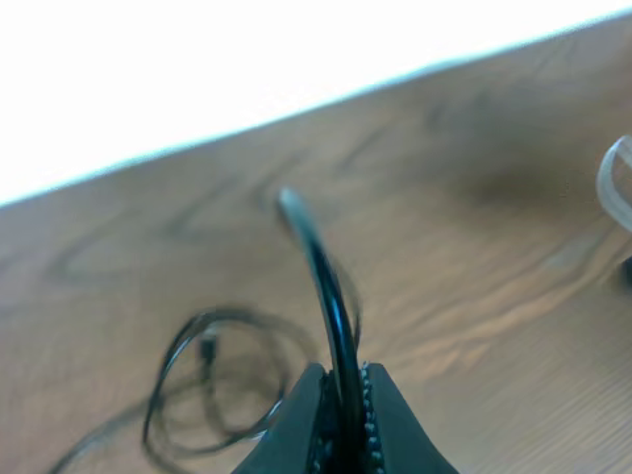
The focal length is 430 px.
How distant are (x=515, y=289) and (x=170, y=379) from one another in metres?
0.350

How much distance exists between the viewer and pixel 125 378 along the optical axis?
0.384m

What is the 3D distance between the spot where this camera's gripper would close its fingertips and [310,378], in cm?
1.5

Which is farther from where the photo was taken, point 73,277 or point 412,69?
point 412,69

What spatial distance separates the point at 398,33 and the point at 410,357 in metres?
0.373

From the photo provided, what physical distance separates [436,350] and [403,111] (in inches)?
12.07

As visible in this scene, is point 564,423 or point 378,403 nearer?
point 378,403

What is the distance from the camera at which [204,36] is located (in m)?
0.405

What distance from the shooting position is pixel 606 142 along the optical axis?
54.1 cm

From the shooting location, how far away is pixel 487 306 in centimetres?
42.9

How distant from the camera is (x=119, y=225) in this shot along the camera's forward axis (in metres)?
0.452

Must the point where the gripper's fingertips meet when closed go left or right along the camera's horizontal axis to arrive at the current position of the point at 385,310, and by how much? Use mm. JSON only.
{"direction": "right", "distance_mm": 64}

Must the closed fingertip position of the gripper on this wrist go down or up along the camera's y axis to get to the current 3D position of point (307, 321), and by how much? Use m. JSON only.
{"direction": "down", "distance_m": 0.048}

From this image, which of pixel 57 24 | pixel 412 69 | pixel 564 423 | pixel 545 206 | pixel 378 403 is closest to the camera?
pixel 378 403

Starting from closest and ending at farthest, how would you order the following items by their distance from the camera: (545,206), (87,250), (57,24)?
(57,24) < (87,250) < (545,206)

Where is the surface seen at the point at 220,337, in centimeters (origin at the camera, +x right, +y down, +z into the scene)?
(-8.8, 9.4, 40.4)

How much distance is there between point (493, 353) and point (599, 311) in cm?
13.5

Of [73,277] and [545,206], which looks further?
[545,206]

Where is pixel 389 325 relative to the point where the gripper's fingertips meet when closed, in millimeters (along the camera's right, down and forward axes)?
(66, 53, 320)

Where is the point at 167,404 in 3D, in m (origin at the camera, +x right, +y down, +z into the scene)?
(-0.127, 0.144, 0.375)

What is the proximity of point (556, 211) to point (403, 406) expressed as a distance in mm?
498

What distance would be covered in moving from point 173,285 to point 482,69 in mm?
500

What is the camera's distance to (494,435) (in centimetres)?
37.2

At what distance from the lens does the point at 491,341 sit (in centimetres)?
41.1

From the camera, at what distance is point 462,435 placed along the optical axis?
37.1 centimetres

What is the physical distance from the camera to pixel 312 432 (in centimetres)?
6.8

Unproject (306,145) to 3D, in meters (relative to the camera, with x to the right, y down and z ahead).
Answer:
(-0.011, -0.109, 0.513)
